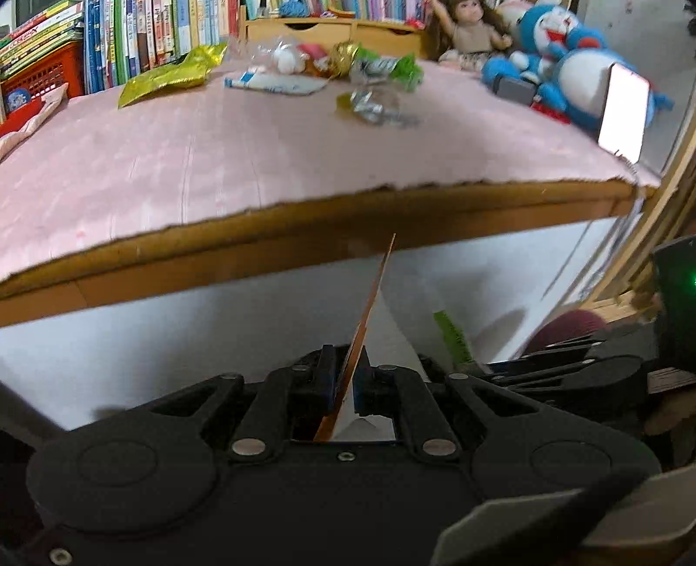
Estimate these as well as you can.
<question>Determine whether the spot at (x=424, y=99) or the spot at (x=580, y=198) is closer to the camera.</question>
<answer>the spot at (x=580, y=198)</answer>
<question>Along the viewing direction, how far away is the spot at (x=221, y=345)?</question>
<answer>30.7 cm</answer>
<question>What depth would a depth sensor at the camera report for the spot at (x=447, y=46)?</question>
<answer>61.1 cm</answer>
<question>What's the distance to the spot at (x=468, y=293) from the camera position?</question>
<answer>38.6 cm</answer>
<question>Tell me how far into the scene the spot at (x=157, y=143) sits, measured from the camera.</question>
<answer>22.6 cm</answer>
<question>Where along the depth axis is the spot at (x=161, y=186), counting from the camera?</question>
<answer>17.9 cm</answer>
